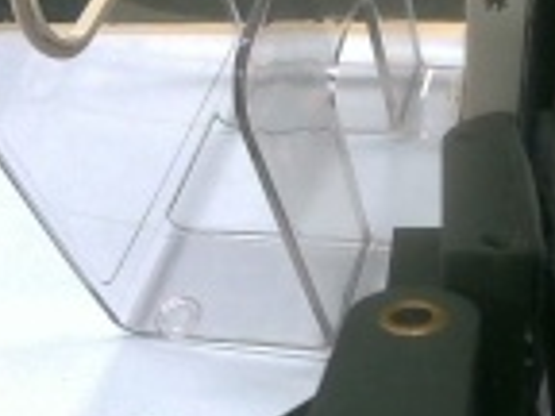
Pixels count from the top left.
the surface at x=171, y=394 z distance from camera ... 29.6cm
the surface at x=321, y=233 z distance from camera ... 26.0cm
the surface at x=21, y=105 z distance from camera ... 25.2cm
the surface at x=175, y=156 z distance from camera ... 34.2cm
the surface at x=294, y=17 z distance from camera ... 23.0cm
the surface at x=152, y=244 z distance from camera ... 33.1cm
